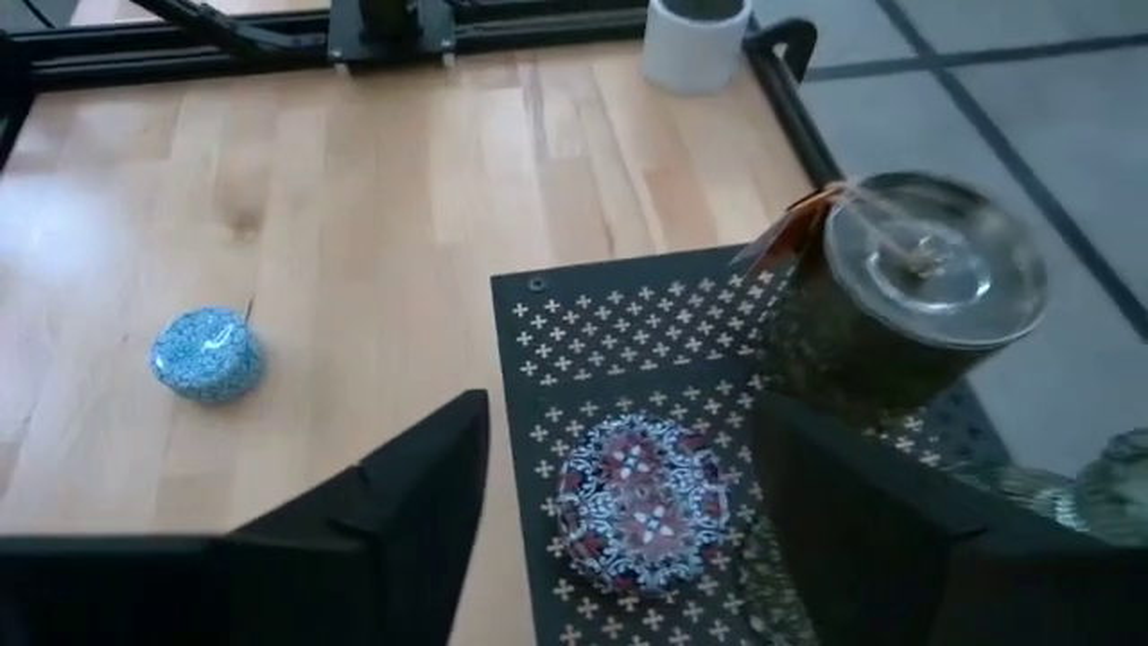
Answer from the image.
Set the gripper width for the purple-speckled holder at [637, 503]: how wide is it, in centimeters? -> 6.0 cm
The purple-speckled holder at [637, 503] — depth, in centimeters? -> 20.3 cm
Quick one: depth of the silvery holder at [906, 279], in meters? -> 0.201 m
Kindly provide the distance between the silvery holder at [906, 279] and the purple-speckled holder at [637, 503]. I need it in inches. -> 4.8 in
